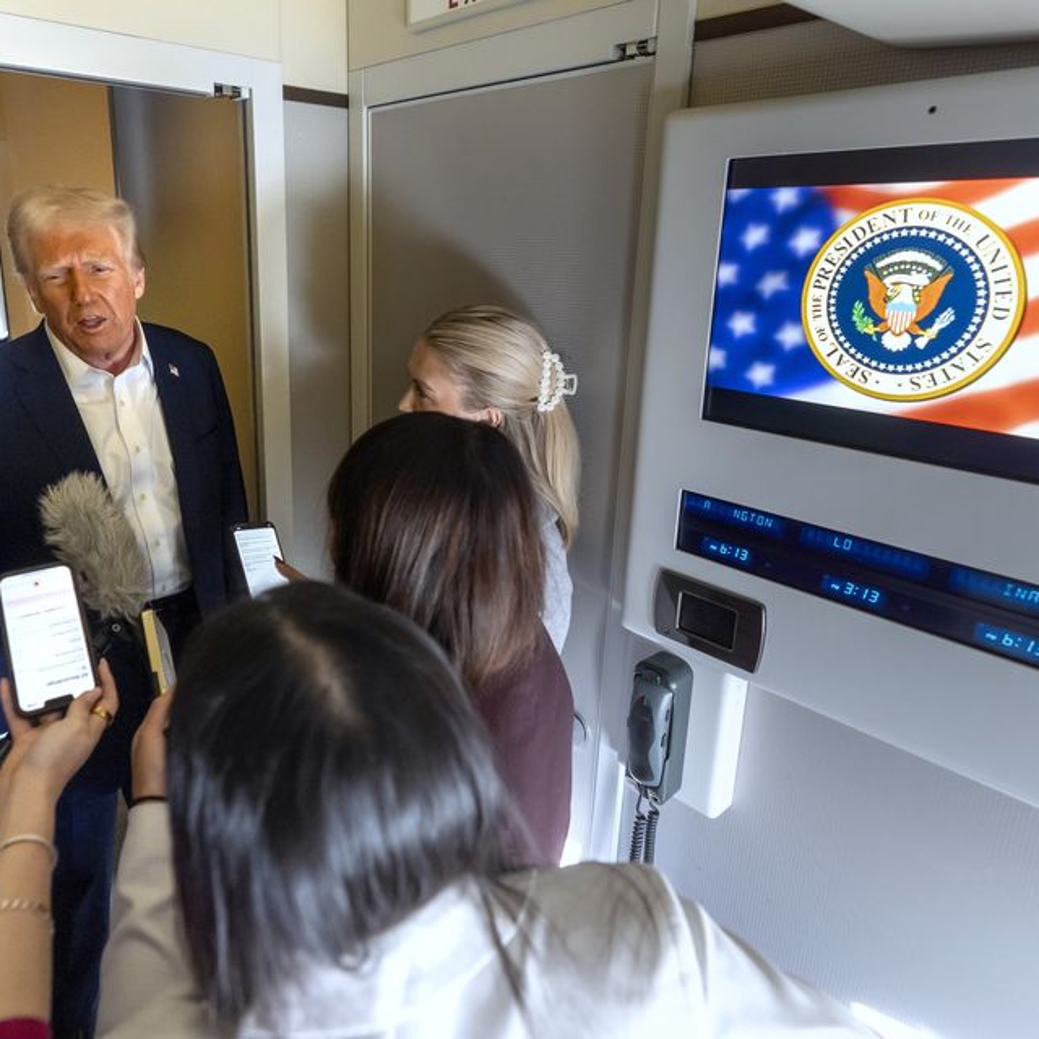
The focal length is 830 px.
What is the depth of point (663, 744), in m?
1.261
